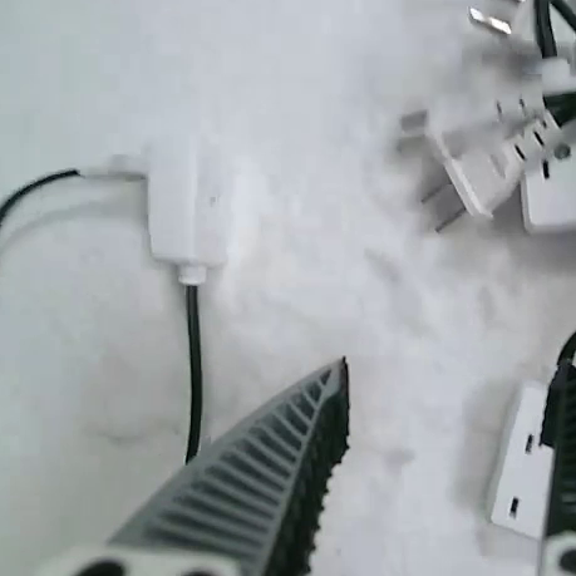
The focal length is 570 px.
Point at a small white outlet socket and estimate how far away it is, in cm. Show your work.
Pixel: (521, 458)
Edge pixels: (513, 530), (537, 381)
Apparent size = sqrt((537 - 513)**2 + (530 - 381)**2) = 151 px
Actual size ~ 5.4 cm
Depth = focal length * actual size / apparent size = 570 * 5.4 / 151 = 20.4 cm
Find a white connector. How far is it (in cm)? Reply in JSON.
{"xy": [180, 207], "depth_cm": 19.8}
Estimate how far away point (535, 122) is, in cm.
17.3
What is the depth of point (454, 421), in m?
0.201
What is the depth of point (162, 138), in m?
0.219
